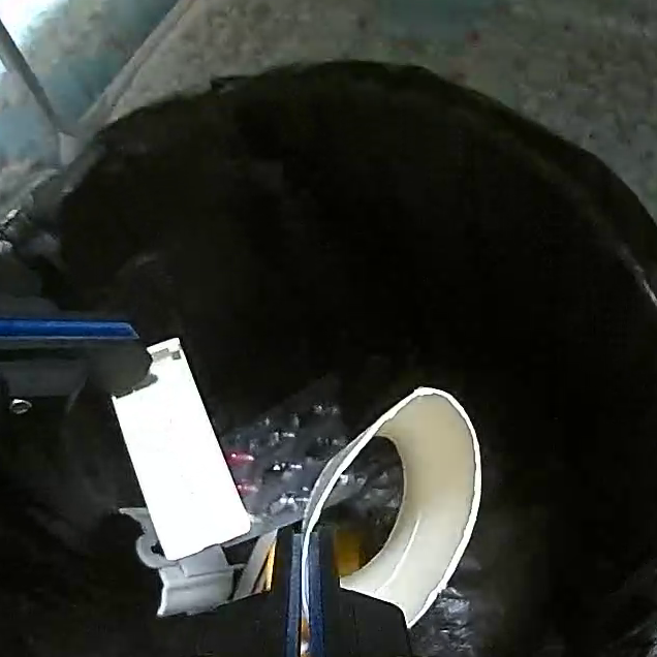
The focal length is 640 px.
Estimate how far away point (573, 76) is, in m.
0.327
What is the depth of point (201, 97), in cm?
17.8
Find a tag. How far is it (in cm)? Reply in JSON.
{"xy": [176, 466], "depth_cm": 16.8}
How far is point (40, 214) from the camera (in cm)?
18.5
